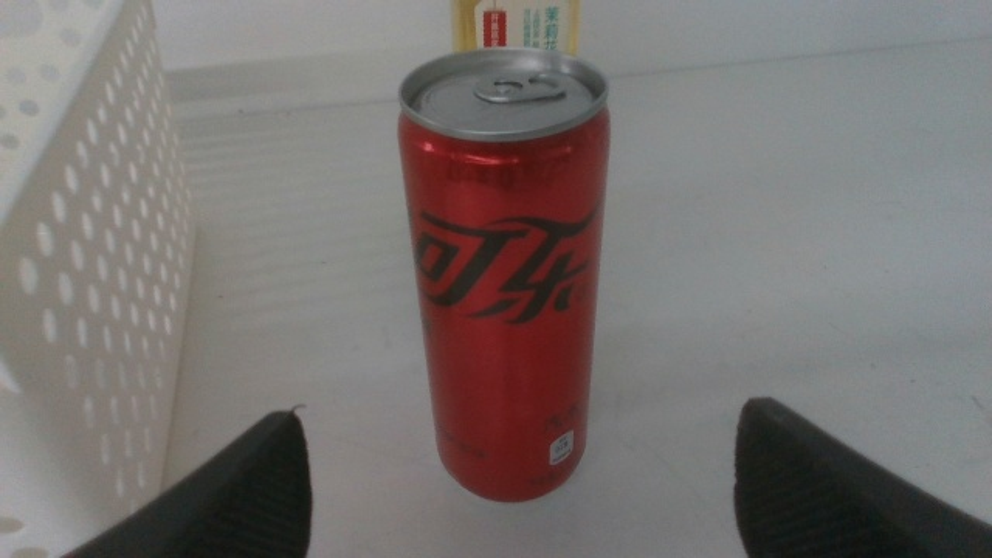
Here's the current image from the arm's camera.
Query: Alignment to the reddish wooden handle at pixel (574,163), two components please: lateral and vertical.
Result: There isn't a reddish wooden handle in this view.
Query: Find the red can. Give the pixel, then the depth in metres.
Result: (504,272), 0.186 m
